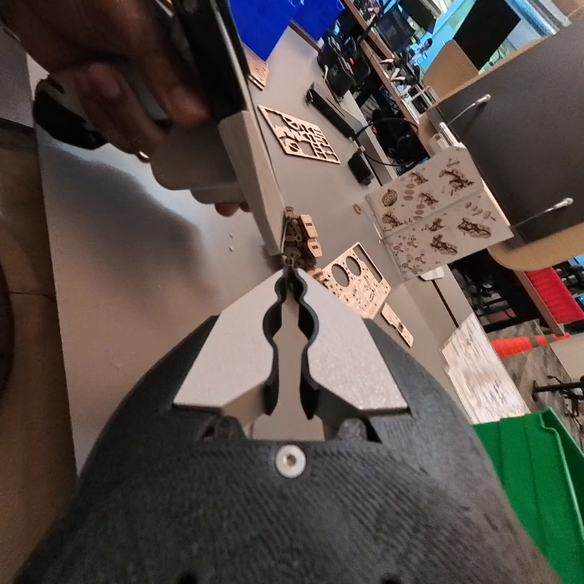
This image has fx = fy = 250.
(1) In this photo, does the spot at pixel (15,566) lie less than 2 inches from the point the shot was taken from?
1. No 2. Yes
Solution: 1
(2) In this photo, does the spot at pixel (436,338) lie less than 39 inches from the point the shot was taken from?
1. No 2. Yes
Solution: 2
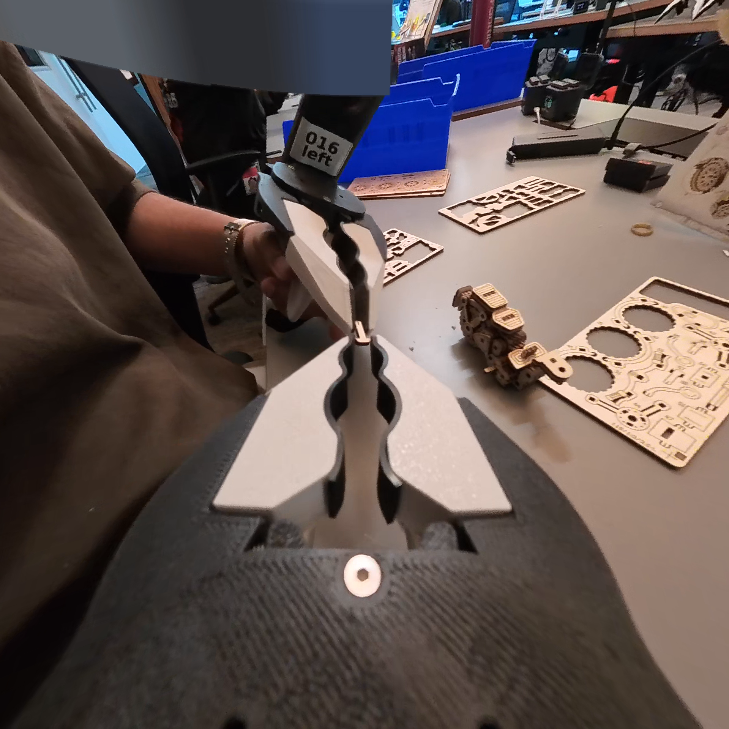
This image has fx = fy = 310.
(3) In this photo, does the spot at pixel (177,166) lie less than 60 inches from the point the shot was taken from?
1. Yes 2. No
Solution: 1
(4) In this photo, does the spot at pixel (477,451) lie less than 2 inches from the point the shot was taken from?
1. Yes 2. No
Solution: 2
